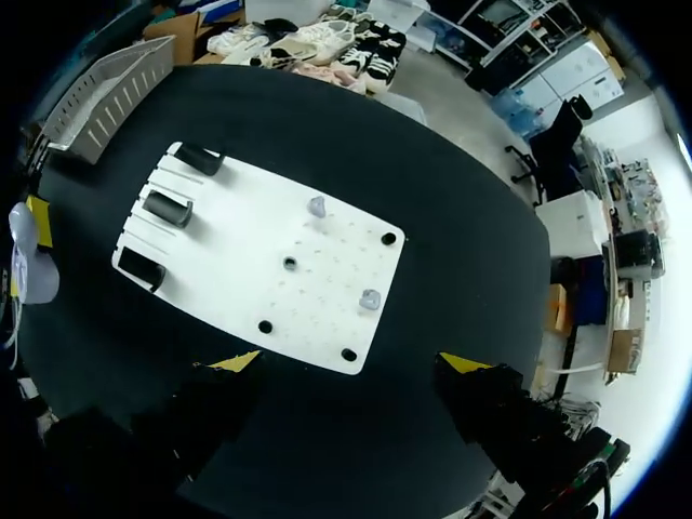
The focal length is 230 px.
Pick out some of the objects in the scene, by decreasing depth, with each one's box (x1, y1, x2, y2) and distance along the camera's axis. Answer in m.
1. white plastic board: [112, 143, 405, 374], 0.199 m
2. black plastic clip: [174, 143, 225, 176], 0.169 m
3. black plastic clip: [143, 190, 194, 228], 0.149 m

